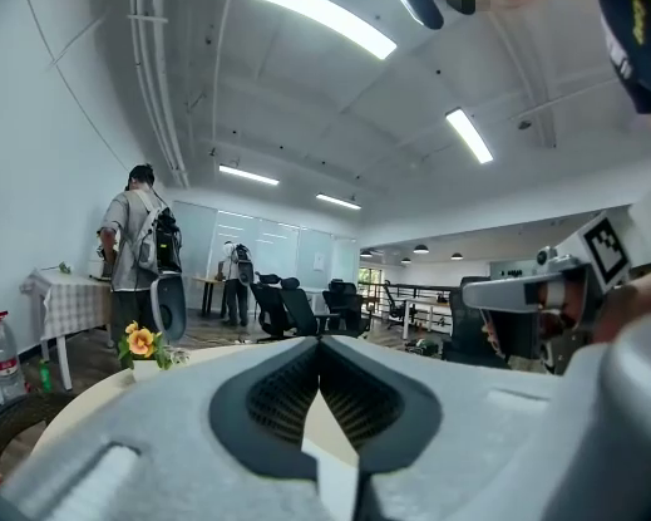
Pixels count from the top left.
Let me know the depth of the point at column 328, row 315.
About 1.62m.

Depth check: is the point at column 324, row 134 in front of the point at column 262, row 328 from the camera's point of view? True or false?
False.

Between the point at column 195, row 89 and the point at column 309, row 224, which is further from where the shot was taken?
The point at column 309, row 224.

